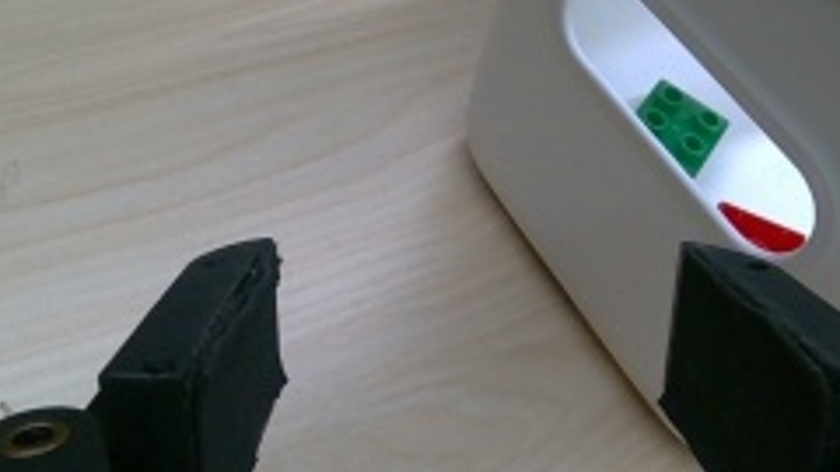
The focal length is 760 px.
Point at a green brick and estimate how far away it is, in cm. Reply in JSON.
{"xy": [687, 127], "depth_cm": 28.8}
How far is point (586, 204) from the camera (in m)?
0.222
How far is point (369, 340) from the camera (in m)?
0.242
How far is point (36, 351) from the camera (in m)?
0.221
